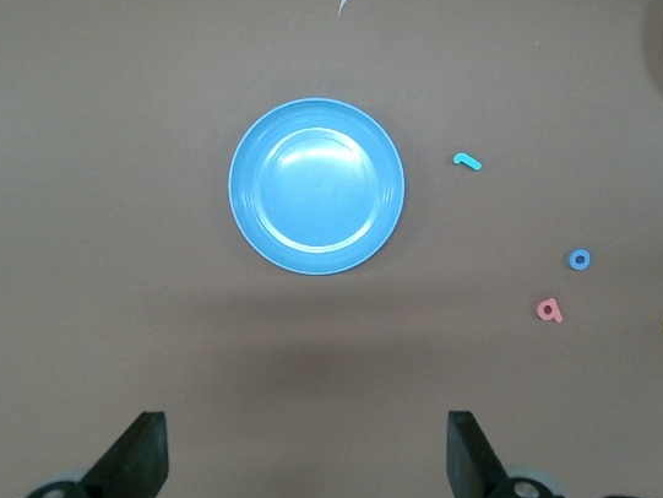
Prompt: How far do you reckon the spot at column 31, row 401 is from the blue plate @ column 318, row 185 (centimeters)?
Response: 44.5

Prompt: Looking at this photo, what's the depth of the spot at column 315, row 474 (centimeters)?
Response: 60.2

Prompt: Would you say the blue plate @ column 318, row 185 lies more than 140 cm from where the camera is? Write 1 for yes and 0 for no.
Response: 0

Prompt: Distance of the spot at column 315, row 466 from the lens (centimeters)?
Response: 60.1

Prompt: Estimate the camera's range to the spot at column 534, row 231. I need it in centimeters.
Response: 56.0

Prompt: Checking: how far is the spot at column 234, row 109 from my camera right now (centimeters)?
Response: 54.4

